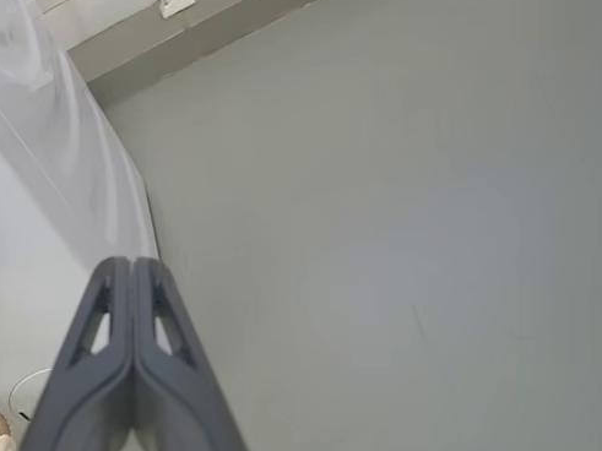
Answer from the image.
(1) Can you measure pixel x=211, y=288 to pixel x=548, y=202 (inches)?
Solution: Roughly 14.3 inches
(2) Can you measure pixel x=88, y=79 to pixel x=1, y=27 (inches)?
Solution: Roughly 23.6 inches
(3) Can you measure pixel x=427, y=232 to pixel x=389, y=4 (inches)?
Solution: Roughly 22.7 inches
(4) Pixel x=389, y=4 further away than pixel x=548, y=202?
Solution: Yes
(5) Can you tell how far pixel x=88, y=79 is from the camera (inches)?
Solution: Roughly 42.9 inches
(6) Is pixel x=427, y=232 or is pixel x=1, y=27 the farther one from the camera?
Solution: Pixel x=427, y=232
(7) Of pixel x=211, y=288 and pixel x=264, y=177, which has the smaller depth?
Solution: Pixel x=211, y=288
